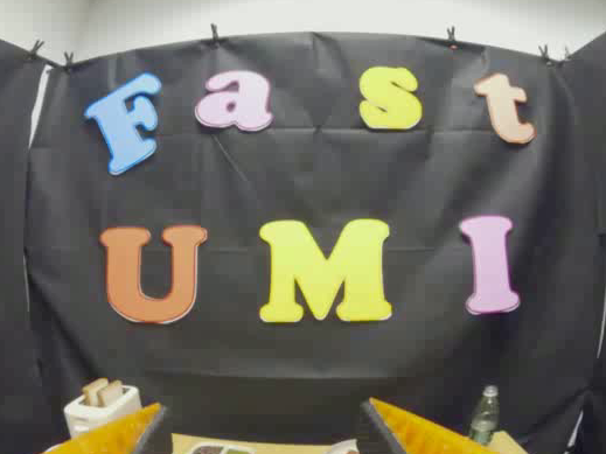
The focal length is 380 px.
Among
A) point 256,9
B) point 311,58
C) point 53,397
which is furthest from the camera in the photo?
point 256,9

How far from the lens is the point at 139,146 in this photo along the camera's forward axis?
1047 millimetres

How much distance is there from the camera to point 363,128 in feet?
3.718

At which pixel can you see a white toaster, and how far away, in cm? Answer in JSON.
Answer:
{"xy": [102, 407], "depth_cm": 67.1}

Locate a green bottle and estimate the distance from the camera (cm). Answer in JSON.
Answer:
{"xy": [483, 414], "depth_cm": 66.9}

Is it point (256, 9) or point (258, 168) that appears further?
point (256, 9)

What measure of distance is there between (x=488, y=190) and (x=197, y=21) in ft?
4.915

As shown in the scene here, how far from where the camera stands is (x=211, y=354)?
0.962m

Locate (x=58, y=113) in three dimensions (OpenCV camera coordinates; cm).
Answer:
(-79.0, -45.6, 101.3)

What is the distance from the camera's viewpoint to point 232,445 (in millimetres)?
799

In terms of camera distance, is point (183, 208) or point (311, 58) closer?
point (183, 208)

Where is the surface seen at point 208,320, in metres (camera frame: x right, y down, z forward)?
(-0.259, 0.291, 0.985)

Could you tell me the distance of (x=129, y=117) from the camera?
106.0 cm

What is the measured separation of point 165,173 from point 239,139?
251mm

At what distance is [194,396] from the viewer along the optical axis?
0.928m

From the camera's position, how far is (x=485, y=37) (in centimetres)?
131.1

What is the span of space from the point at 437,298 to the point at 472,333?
164 millimetres

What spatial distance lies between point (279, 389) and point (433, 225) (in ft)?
2.261

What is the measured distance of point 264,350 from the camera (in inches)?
38.27
